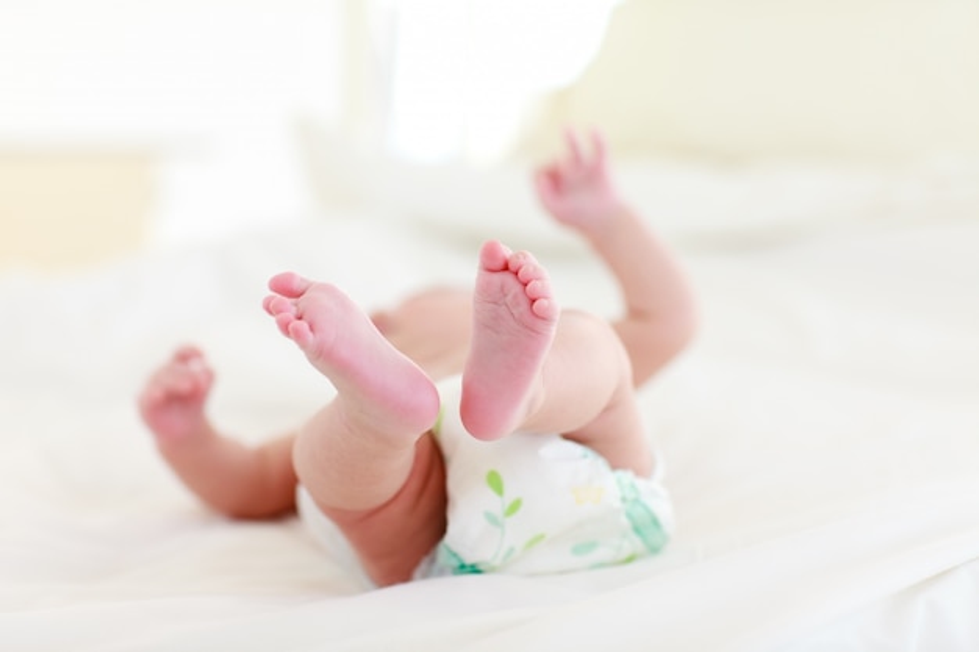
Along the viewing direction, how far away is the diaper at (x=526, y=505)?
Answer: Close to 77.3 centimeters.
